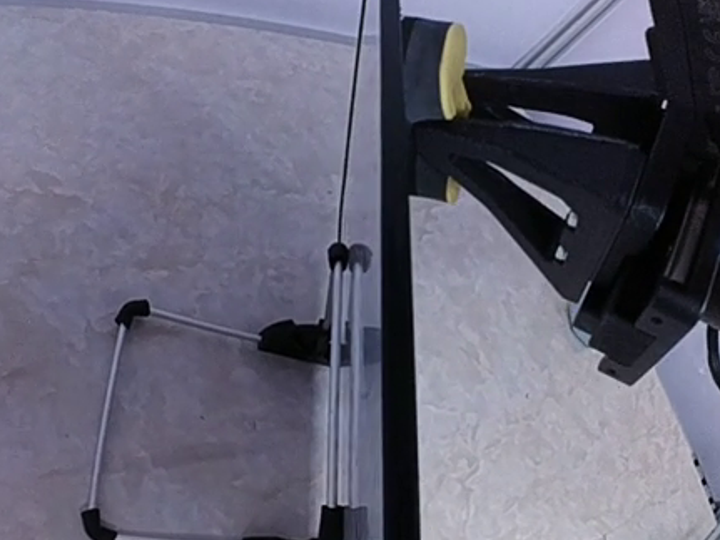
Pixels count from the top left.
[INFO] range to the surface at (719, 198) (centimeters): 14
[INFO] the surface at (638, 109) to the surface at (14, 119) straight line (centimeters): 42
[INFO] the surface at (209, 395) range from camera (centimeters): 38
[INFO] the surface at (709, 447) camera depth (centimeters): 71
